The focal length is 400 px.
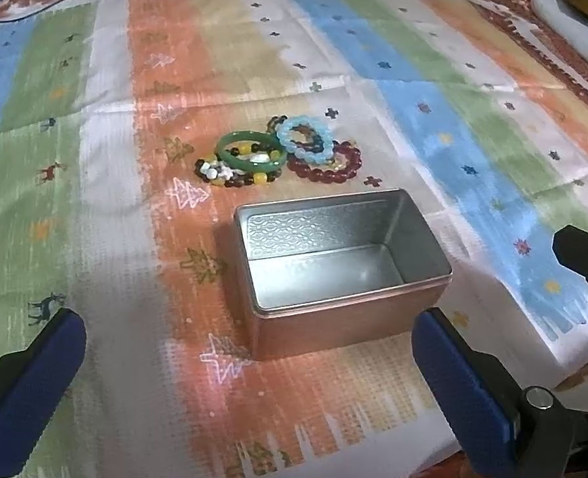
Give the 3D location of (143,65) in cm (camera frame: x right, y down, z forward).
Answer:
(-20.8, -24.2, 49.6)

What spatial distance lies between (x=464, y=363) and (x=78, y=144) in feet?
1.40

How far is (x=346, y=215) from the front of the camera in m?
0.32

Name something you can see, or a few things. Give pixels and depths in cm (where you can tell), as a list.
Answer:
- dark red beaded bracelet (327, 171)
- striped cloth (46, 176): 35.8 cm
- light blue beaded bracelet (308, 138)
- open rectangular tin (344, 271): 34.2 cm
- mixed-bead strand (226, 177)

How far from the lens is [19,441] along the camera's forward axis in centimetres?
6.5

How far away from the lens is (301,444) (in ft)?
0.80

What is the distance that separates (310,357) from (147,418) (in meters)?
0.12

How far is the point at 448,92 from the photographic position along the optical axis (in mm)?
552

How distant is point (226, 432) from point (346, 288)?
0.497 feet

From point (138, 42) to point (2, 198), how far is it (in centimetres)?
33.7

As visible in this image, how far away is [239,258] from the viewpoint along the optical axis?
0.27 m

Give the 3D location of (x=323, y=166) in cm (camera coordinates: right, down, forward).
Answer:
(3.2, -7.6, 42.3)

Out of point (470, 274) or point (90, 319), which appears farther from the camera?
point (470, 274)

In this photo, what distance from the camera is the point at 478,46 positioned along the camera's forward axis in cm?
69.8

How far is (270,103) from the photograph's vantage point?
1.551 feet

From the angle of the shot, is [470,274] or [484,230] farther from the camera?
[484,230]

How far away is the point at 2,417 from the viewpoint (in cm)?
6.1

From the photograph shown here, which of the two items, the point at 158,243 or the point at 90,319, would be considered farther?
the point at 158,243
